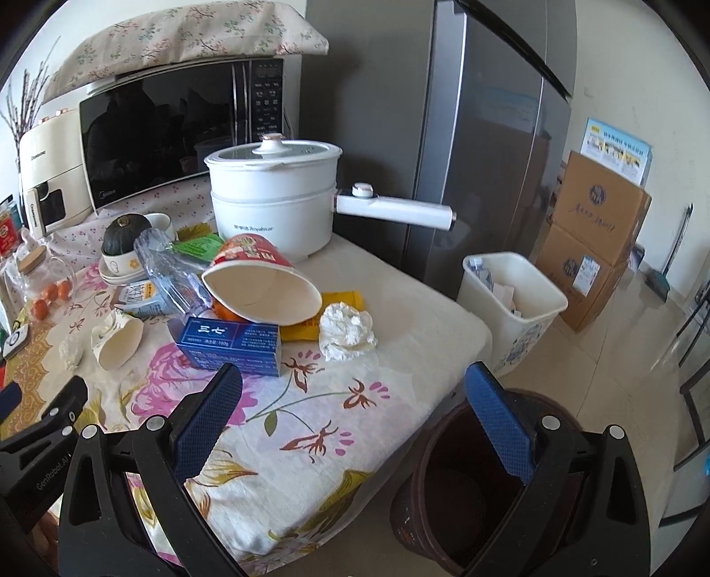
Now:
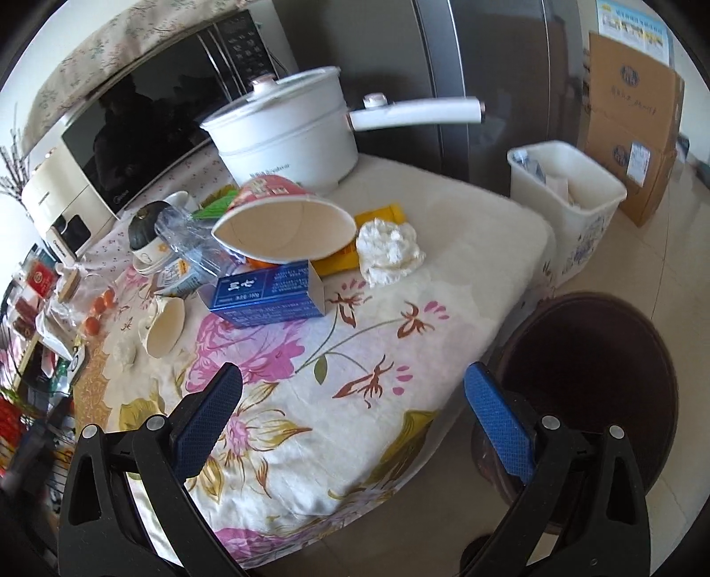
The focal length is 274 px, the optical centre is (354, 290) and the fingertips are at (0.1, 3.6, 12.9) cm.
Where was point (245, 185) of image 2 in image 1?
[234, 238]
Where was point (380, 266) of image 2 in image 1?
[338, 344]
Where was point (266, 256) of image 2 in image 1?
[236, 310]
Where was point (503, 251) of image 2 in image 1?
[443, 349]
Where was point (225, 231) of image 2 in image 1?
[212, 279]
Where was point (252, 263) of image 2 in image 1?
[218, 311]
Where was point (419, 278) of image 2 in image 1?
[368, 361]
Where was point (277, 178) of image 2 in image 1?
[264, 241]
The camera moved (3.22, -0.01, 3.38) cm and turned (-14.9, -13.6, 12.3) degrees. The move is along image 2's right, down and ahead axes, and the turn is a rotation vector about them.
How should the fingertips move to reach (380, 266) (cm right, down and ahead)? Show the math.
Same point in image 1: (338, 344)
Lens distortion: small
With the camera's turn undone = (338, 344) rotated by (14.9, 13.6, -12.3) degrees = (407, 268)
Shift in x = 407 − 380 = 27 px
Pixels from centre = 407 − 354 = 53 px
Depth = (focal length × move right − pixels from centre × move ahead) ÷ shift = (274 × 3.22 − 53 × 3.38) ÷ 27 = (882.28 − 179.14) ÷ 27 = 703.14 ÷ 27 = 26.0 cm
Right of the camera = (x − centre x) × depth ÷ focal length = (380 − 354) × 26.0 ÷ 274 = 2.5 cm
Down from the camera = (y − centre y) × depth ÷ focal length = (266 − 290) × 26.0 ÷ 274 = -2.3 cm
Offset = (right, down, depth) − fingertips = (2.5, -2.3, 26.0) − (0.1, 3.6, 12.9) = (2.4, -5.9, 13.1) cm
Between the fingers? no
